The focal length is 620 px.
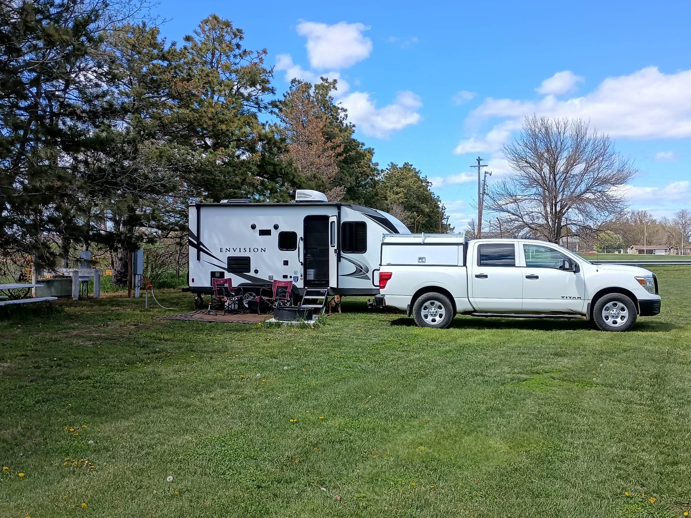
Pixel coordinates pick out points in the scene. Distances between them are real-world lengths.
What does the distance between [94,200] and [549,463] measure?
11972 mm

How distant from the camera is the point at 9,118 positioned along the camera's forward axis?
11.5 metres

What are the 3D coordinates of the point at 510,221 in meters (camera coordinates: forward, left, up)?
(37.85, -10.23, 2.32)

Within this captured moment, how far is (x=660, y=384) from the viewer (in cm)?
728

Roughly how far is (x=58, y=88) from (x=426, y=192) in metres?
57.1

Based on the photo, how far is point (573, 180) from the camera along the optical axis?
36.1 meters

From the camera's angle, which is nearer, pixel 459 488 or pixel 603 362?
pixel 459 488

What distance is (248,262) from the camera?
15261mm

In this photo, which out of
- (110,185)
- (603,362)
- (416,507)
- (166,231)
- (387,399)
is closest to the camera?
(416,507)

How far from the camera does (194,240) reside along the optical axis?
15.4m

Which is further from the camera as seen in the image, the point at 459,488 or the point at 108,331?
the point at 108,331

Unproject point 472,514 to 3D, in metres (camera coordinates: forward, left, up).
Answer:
(3.91, -0.81, -1.63)

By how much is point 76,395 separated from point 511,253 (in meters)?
8.28

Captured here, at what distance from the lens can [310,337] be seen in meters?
11.3

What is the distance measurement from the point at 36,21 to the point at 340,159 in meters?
29.1

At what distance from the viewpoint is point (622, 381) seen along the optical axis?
24.2 feet

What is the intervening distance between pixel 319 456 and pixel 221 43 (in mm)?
22354

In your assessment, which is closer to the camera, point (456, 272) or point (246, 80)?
point (456, 272)

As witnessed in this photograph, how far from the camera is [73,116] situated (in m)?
13.4

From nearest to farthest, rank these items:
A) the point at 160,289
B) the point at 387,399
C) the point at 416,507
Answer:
the point at 416,507 < the point at 387,399 < the point at 160,289

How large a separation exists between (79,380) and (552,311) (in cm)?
839

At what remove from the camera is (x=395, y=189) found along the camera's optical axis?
60190 mm

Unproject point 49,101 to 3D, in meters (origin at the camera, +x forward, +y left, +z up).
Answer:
(13.10, 6.15, 3.27)
